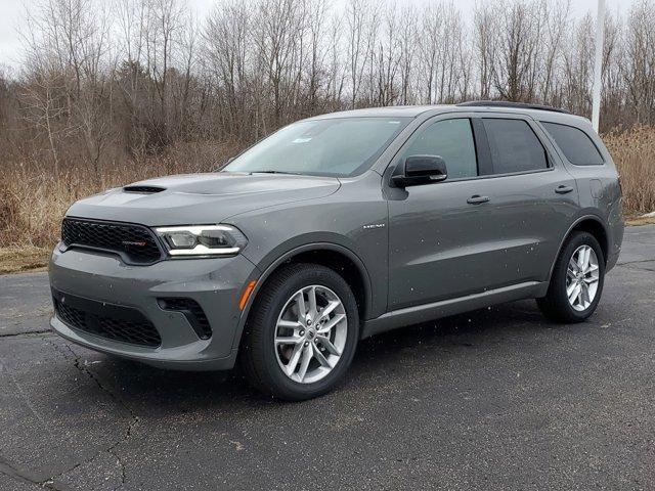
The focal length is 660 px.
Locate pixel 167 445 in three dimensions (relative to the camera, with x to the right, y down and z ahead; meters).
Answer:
(-0.78, 0.97, 3.18)

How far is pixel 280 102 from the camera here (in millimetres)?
32656

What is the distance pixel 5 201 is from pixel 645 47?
35719 millimetres

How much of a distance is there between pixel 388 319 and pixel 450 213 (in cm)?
84

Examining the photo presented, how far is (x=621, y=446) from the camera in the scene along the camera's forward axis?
3.18 meters

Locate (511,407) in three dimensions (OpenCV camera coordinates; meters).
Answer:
(1.03, 0.91, 3.68)

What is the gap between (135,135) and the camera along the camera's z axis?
36.1 m

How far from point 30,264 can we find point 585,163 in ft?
23.1

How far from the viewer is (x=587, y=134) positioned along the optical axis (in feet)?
19.3

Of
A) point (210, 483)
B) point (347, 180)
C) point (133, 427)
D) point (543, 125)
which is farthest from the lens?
point (543, 125)

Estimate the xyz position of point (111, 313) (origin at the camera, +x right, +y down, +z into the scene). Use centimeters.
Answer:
(-114, 36, 344)

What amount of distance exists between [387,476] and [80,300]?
6.22 feet

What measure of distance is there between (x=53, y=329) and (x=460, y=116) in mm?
3090

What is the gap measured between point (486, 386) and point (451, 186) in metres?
1.33

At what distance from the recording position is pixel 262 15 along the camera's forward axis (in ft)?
102

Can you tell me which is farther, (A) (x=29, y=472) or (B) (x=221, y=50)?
(B) (x=221, y=50)

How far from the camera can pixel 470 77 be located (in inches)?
1425

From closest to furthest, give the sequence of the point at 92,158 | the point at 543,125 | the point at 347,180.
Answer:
the point at 347,180 < the point at 543,125 < the point at 92,158

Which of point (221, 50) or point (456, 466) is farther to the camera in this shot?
point (221, 50)

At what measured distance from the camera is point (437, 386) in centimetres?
402

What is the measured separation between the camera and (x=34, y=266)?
28.7ft

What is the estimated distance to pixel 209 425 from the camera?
11.3 feet
